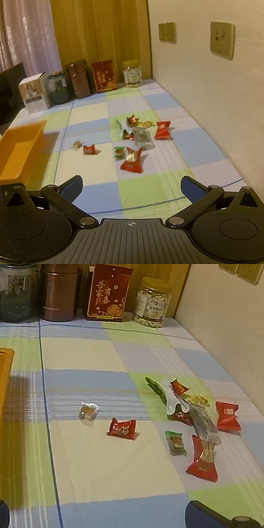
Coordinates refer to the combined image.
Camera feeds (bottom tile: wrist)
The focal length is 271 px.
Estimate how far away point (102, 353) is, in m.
0.594
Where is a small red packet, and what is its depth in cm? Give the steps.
Pixel: (122, 429)
Edges: (109, 425), (135, 430)
Apparent span = √((135 - 109)² + (430 - 425)²) = 26 px
True span ≈ 4.1 cm
Distance = focal length · true span / apparent span = 271 · 4.1 / 26 = 42.7 cm
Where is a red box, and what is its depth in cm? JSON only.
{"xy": [109, 293], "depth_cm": 66.7}
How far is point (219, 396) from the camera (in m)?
0.555
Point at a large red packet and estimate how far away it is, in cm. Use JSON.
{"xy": [203, 460], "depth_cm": 37.5}
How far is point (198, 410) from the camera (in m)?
0.452
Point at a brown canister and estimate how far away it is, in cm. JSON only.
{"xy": [62, 286], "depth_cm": 62.0}
